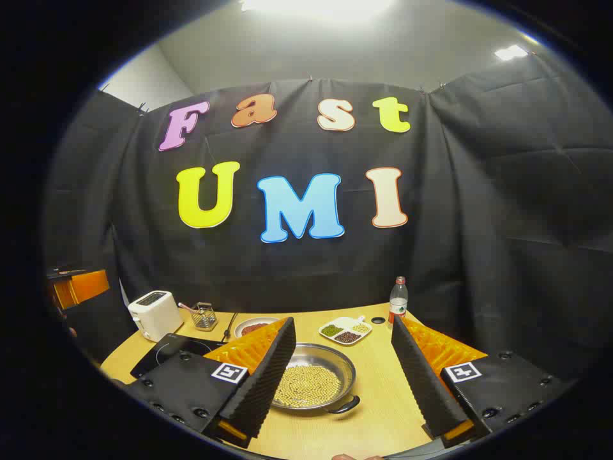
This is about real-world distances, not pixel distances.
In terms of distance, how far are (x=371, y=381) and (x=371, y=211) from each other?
2.426 ft

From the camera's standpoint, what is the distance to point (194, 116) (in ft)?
2.741

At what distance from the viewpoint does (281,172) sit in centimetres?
85.2

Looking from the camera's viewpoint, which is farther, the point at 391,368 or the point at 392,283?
the point at 392,283

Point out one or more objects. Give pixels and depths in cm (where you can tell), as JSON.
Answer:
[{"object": "divided dish", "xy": [345, 330], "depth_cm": 62.1}, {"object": "cooktop", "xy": [166, 352]}, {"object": "toaster", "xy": [154, 314]}, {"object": "wire holder", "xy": [205, 316]}, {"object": "pot", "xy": [314, 380], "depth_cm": 38.6}, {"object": "bottle", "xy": [398, 300], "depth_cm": 58.2}]

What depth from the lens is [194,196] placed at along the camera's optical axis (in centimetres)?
83.2

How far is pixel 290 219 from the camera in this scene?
0.851 meters

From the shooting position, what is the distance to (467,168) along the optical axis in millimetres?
669

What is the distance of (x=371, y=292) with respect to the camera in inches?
33.78

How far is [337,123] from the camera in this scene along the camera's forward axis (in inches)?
34.05

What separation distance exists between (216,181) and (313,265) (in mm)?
607

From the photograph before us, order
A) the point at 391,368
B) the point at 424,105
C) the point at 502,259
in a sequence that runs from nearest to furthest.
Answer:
the point at 391,368, the point at 502,259, the point at 424,105

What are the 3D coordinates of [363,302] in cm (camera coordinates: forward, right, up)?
(85.7, 24.9, -37.9)

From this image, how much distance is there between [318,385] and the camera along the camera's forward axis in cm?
36.2

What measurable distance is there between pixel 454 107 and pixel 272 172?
3.291ft

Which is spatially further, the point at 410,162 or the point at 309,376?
the point at 410,162

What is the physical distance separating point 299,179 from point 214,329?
781mm

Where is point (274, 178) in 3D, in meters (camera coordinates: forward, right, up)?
(0.849, -0.141, 0.248)
